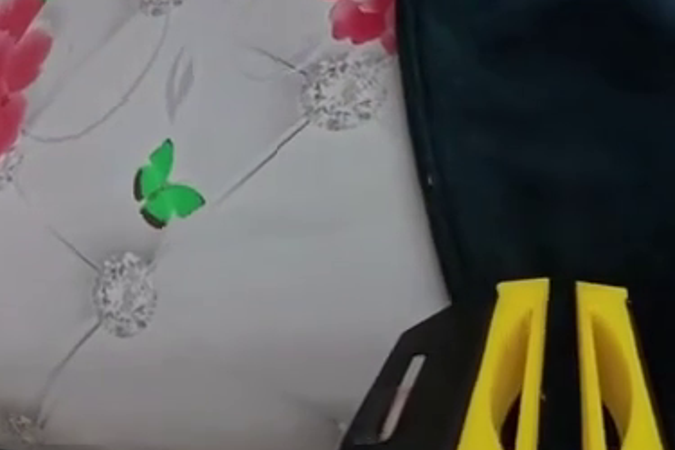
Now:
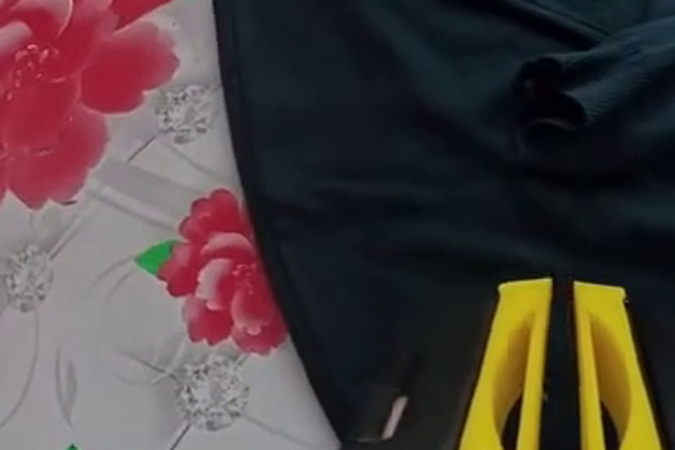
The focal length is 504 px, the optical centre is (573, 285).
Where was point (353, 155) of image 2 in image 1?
out of view
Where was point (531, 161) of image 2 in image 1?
out of view
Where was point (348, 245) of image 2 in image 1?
out of view
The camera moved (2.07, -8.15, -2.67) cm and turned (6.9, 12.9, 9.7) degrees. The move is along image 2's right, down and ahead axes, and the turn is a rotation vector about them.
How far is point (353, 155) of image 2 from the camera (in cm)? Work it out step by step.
Match in image 1: out of view, so can't triangulate
Depth by eye ≈ 22.2 cm
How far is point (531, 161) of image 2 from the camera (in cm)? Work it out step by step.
Match in image 1: out of view, so can't triangulate
Depth by eye ≈ 25.7 cm
